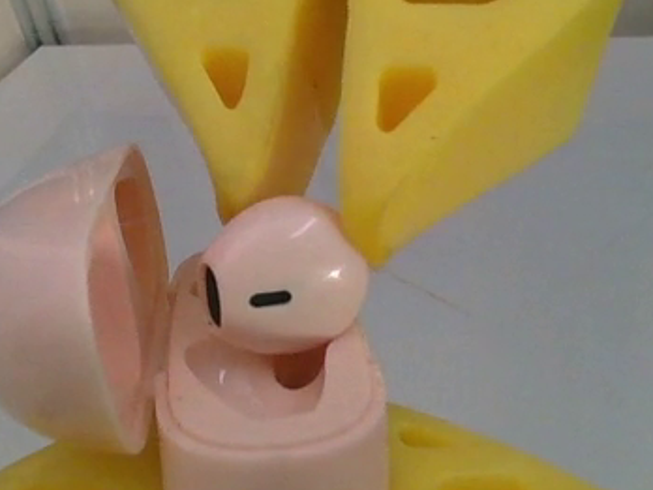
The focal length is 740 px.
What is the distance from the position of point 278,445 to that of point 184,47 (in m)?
0.038

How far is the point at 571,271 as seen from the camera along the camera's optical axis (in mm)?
418

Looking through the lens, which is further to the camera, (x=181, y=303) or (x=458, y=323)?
(x=458, y=323)

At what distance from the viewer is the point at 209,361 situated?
0.228 feet

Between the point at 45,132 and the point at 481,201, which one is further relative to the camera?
the point at 45,132

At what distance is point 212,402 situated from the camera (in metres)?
0.062

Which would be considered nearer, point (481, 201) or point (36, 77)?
point (481, 201)

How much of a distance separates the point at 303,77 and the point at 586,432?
1.017 feet

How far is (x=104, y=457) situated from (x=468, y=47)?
2.02 inches

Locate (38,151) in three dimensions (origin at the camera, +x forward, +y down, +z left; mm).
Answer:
(598, -78, 242)

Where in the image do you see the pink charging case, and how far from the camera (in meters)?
[269,474], 0.057 meters

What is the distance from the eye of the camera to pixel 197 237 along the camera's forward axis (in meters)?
0.483

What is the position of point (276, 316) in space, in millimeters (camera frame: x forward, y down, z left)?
(66, 6, 4)

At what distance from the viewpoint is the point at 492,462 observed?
0.074 metres

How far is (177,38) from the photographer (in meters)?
0.070

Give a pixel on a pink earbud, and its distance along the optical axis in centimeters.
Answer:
(273,280), 6.5 centimeters

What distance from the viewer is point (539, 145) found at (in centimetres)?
7.7

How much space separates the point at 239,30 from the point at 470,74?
0.073ft

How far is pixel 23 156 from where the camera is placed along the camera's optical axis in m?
0.593
